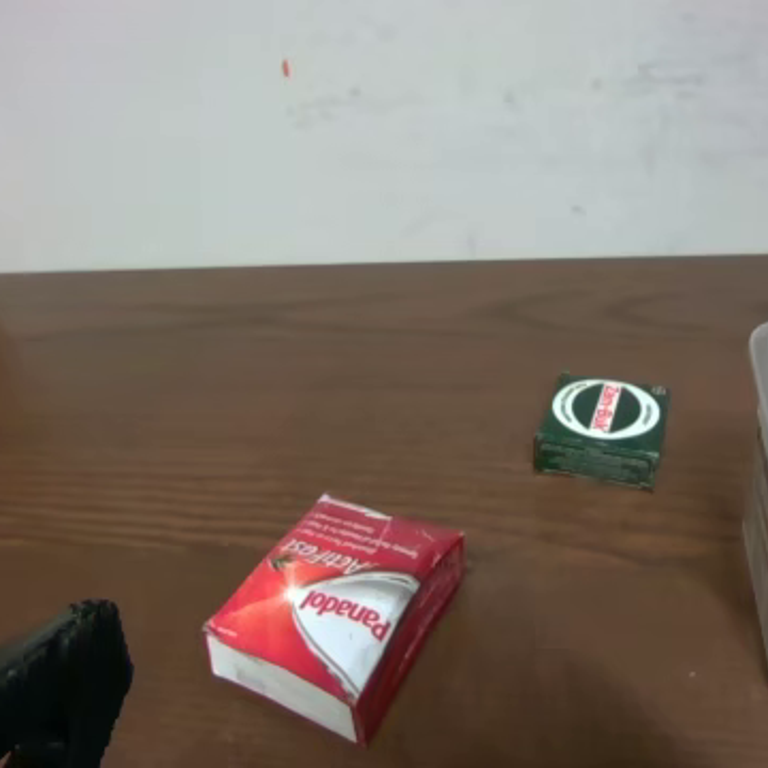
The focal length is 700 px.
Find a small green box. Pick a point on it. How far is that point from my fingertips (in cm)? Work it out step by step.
Where the fingertips would meet: pixel (432, 631), depth ≈ 9.5 cm
Small green box: pixel (600, 434), depth ≈ 35.2 cm
Ahead = object depth − fingertip depth = 35.2 − 9.5 = 25.7 cm
Right of the fingertips ≈ 8.3 cm
Down from the fingertips ≈ -0.9 cm
Total distance = √(ahead² + right² + down²) = √(25.7² + 8.3² + (-0.9)²) = 27.0 cm
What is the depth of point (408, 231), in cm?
61.1
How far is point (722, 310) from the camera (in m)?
0.508
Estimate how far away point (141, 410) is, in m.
0.456
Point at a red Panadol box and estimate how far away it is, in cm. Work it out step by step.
Pixel: (316, 632)
Edge pixels: (277, 700), (383, 514)
Apparent size = √((383 − 277)² + (700 − 514)²) = 214 px
Real size ≈ 8.2 cm
Depth = focal length × real size ÷ apparent size = 700 × 8.2 ÷ 214 = 26.8 cm
